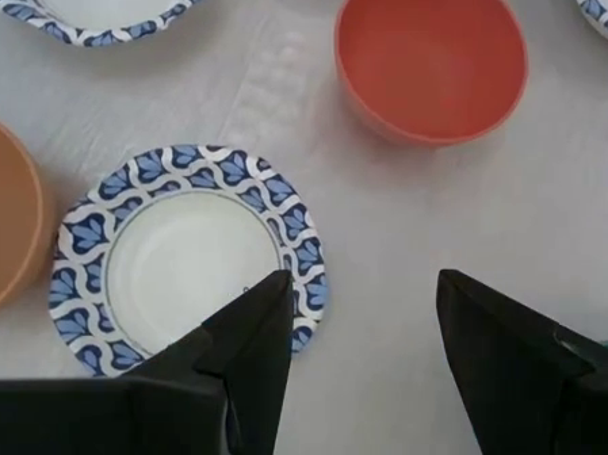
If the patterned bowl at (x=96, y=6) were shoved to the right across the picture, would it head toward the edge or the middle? the middle
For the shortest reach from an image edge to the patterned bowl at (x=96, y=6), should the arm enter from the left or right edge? left
